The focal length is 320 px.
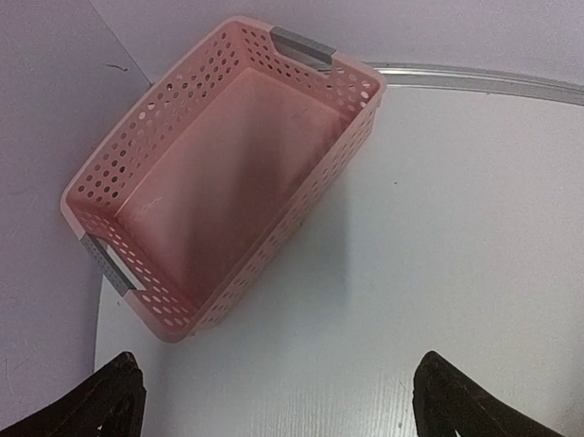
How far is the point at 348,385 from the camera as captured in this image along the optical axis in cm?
26.8

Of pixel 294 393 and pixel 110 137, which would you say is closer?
pixel 294 393

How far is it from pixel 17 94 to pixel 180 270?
255 mm

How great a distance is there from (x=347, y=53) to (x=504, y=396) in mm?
438

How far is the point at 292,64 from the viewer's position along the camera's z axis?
331 millimetres

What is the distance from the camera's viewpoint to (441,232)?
0.298 m

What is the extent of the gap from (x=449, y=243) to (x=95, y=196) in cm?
38.1

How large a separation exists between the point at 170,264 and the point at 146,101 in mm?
180

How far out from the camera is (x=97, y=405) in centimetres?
6.5

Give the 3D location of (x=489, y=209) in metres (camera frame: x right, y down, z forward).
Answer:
(0.208, -0.009, 0.295)

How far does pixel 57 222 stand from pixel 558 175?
0.574 m

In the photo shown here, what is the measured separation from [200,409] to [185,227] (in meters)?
0.194

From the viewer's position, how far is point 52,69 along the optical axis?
0.258m

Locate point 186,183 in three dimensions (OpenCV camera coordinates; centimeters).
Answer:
(-12.1, -4.0, 35.6)

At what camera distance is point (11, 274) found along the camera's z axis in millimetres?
220

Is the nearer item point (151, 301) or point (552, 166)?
point (151, 301)

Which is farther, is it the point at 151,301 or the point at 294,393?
the point at 294,393

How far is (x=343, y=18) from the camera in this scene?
1.072ft

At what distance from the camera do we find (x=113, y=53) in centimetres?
35.5

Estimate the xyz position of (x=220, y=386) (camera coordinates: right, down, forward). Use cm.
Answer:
(-6.9, 16.6, 28.4)

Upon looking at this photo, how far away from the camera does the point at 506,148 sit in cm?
31.2
